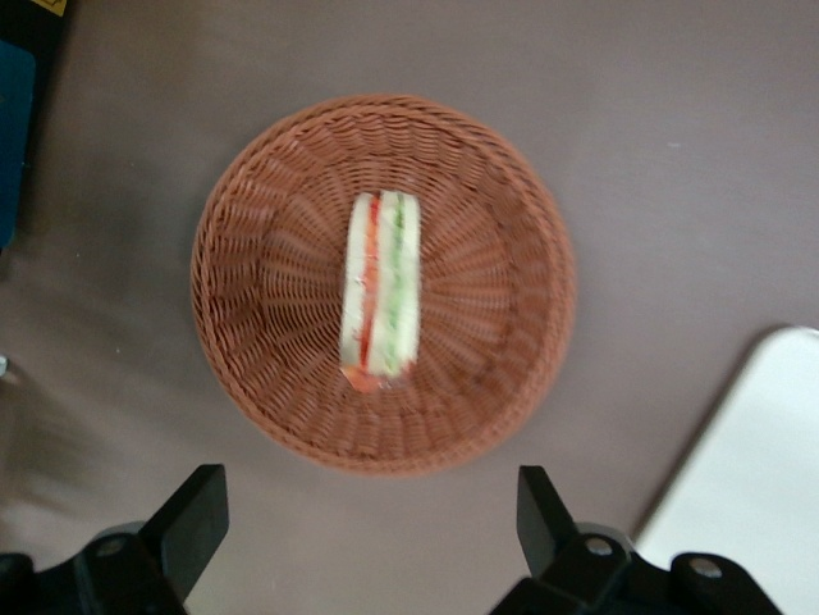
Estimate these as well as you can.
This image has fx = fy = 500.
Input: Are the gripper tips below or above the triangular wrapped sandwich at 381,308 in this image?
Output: below
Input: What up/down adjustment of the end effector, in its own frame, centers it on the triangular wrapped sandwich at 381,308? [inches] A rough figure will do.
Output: up by 1in
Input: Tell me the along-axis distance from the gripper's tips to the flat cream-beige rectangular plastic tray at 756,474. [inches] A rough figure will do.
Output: approx. 10in
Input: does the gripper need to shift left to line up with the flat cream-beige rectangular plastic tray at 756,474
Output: no
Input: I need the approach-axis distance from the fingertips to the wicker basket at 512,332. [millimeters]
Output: approx. 250mm
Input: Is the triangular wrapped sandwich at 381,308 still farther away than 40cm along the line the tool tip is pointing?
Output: no
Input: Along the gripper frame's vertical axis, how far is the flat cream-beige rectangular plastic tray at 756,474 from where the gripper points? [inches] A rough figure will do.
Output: down by 5in
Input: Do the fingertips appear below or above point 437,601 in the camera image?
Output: above
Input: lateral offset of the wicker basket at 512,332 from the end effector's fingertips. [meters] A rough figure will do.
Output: right by 0.10m
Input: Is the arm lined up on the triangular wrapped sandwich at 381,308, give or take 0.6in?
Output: no
